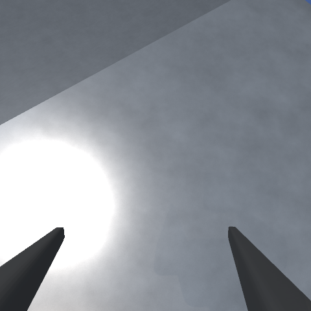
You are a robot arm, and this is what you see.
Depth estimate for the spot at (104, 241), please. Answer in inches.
Close to 14.9 inches.
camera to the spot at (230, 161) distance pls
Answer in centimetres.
Around 44.0 centimetres.
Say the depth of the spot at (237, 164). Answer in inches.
Roughly 17.3 inches from the viewpoint.
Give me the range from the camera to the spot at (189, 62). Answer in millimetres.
I'd say 513 millimetres.
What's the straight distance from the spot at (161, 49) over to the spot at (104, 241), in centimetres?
Close to 31.2 centimetres.
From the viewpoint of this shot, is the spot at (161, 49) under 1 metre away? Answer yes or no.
Yes.
